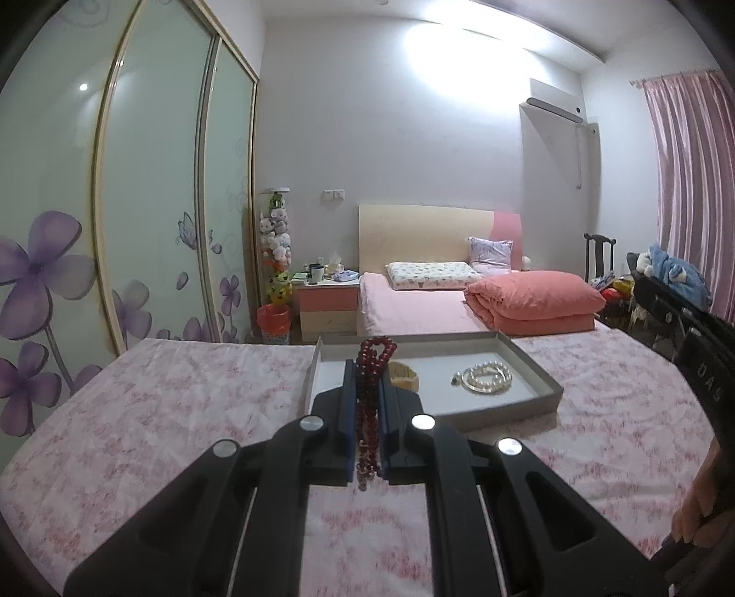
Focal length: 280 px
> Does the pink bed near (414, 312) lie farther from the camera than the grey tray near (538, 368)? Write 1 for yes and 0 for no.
1
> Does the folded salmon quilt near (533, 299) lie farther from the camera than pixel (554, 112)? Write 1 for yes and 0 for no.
0
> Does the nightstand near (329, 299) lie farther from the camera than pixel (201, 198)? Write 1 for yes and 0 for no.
1
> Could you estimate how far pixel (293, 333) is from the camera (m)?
2.223 meters
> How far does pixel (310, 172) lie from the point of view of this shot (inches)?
84.5 inches
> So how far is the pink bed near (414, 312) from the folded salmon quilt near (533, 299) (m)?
0.654 meters
